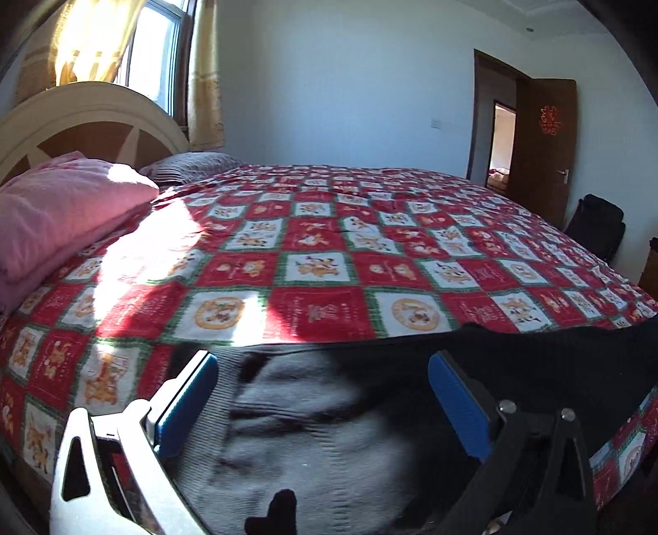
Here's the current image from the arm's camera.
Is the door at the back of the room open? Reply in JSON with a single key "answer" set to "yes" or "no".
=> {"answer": "yes"}
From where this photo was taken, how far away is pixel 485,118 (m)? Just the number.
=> 3.263
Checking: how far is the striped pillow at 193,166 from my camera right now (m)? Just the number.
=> 0.983
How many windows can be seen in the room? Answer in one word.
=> One
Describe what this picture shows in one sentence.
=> A gripper with two blue-padded jaws is held over dark fabric on a bed with a red and white patchwork-style cover, in a sunlit bedroom with a curtained window and an open brown door.
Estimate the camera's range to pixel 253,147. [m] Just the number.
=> 2.119
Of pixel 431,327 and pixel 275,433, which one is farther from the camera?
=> pixel 431,327
